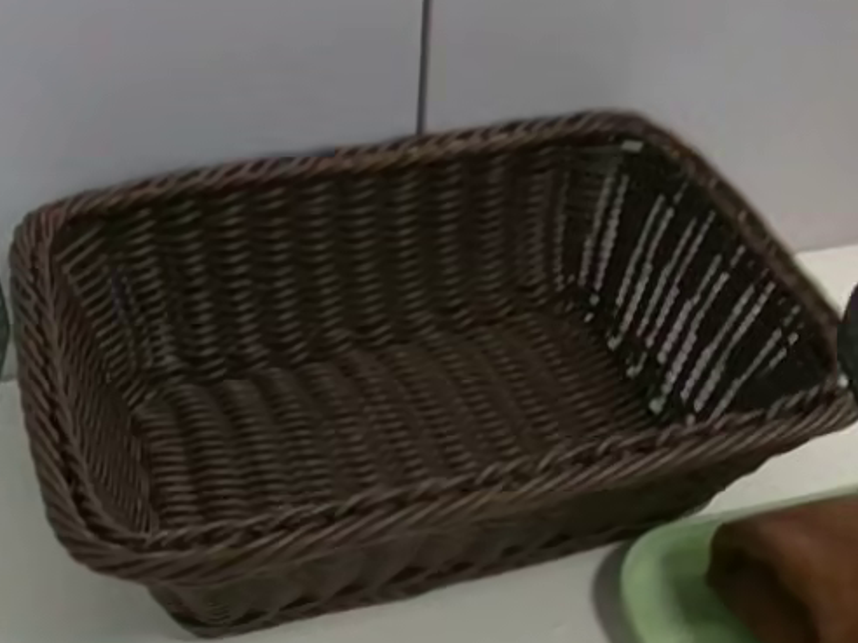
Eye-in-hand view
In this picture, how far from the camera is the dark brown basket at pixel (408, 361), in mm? roughly 530 millimetres
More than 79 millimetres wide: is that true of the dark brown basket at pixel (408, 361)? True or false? true
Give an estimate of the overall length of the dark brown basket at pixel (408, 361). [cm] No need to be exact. roughly 29 centimetres
